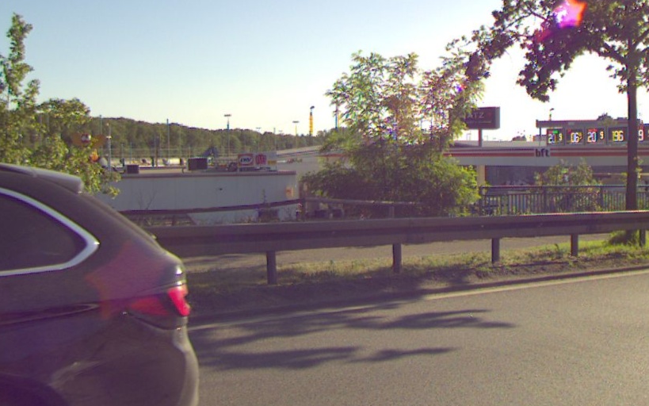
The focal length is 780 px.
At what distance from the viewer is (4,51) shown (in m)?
11.8

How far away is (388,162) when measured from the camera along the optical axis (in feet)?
55.1

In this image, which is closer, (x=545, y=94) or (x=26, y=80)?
(x=26, y=80)

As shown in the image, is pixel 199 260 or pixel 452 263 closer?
pixel 199 260

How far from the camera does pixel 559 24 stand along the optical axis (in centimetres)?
1414

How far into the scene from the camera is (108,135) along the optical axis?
38.3 meters

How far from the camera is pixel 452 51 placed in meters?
16.6

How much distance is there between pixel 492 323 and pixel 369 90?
30.4 feet

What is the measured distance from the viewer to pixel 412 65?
643 inches

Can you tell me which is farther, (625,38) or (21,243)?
(625,38)

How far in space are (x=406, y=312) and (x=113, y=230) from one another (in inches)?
197

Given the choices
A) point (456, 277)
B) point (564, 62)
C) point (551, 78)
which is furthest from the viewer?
point (564, 62)

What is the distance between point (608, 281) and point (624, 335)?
139 inches

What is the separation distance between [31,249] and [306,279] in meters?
1.25

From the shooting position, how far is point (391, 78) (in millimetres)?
16368

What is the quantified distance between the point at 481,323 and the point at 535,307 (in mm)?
1191

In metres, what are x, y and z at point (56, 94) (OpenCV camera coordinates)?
(-3.97, -1.55, 11.49)

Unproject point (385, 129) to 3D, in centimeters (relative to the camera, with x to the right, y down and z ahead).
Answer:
(130, -151, 1663)

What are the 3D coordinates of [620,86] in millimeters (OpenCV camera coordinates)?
(5991, -2287, 15819)

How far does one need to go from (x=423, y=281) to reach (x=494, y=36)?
6.89 metres

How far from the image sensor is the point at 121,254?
3267 mm

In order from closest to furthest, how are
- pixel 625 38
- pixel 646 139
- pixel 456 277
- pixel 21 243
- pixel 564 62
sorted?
pixel 21 243
pixel 456 277
pixel 625 38
pixel 564 62
pixel 646 139

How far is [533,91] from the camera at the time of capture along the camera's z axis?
14.0m
